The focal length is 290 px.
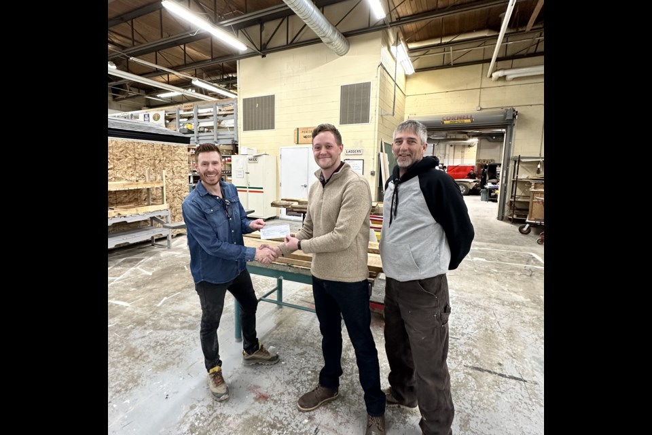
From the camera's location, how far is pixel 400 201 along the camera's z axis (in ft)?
5.70

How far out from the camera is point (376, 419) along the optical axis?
1872 mm

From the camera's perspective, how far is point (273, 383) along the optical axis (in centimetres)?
233

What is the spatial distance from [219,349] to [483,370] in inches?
94.2

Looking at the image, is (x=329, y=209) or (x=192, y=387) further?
(x=192, y=387)

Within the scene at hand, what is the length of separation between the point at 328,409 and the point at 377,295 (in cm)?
144

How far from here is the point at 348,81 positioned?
802 centimetres

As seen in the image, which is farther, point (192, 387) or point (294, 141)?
point (294, 141)

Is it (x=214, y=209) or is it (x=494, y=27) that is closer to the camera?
(x=214, y=209)

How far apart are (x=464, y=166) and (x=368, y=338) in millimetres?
19971

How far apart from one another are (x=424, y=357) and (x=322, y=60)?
841cm

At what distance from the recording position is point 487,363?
2.59m

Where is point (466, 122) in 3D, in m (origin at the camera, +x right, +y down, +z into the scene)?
(4.39, -2.97, 9.16)

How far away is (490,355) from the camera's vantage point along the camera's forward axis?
8.89 ft

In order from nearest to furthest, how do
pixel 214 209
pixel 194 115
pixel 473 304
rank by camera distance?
1. pixel 214 209
2. pixel 473 304
3. pixel 194 115

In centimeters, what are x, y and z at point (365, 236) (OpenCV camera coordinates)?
(25, 12, 186)

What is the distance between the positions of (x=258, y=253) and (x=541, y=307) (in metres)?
3.73

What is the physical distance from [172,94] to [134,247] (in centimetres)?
1084

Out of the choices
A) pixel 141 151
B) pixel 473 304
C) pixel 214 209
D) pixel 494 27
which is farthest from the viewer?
pixel 494 27

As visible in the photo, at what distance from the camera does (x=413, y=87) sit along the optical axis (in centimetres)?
1048

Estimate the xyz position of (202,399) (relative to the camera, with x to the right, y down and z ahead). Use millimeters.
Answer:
(-913, 1338, 2154)

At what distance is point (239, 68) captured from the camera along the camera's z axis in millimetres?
9383

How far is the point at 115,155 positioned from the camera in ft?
19.0
